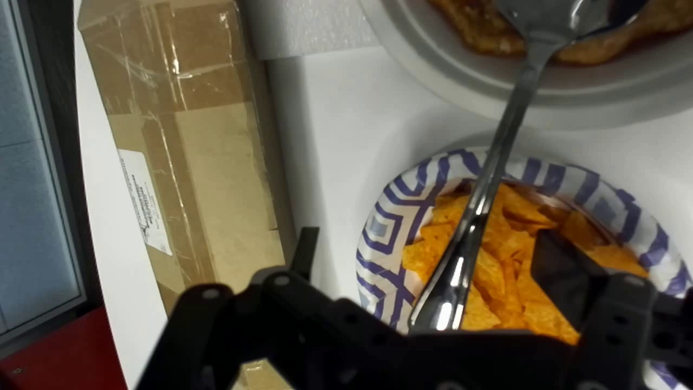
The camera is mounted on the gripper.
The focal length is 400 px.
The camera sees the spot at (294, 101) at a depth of 258 mm.
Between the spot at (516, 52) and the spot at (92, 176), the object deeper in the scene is the spot at (92, 176).
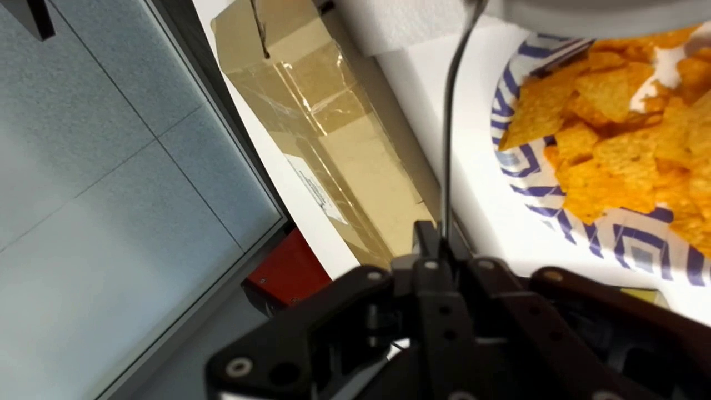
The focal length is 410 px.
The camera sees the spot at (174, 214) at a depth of 2501 mm.
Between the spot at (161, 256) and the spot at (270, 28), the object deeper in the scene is the spot at (161, 256).
